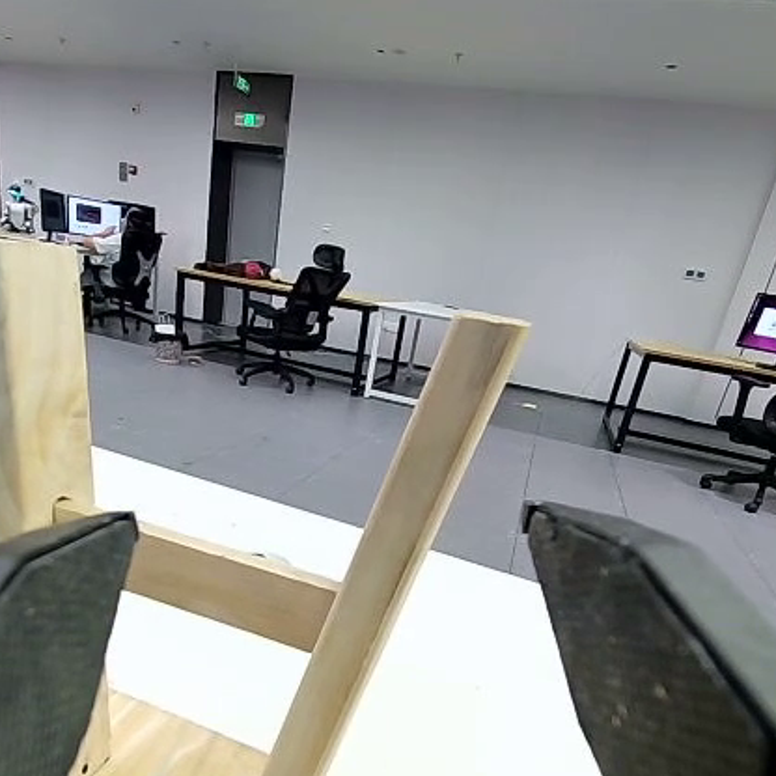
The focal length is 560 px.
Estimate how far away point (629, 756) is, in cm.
7.0
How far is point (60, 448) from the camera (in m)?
0.20
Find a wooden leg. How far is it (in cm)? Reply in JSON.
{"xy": [474, 366], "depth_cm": 14.2}
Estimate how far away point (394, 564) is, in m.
0.16
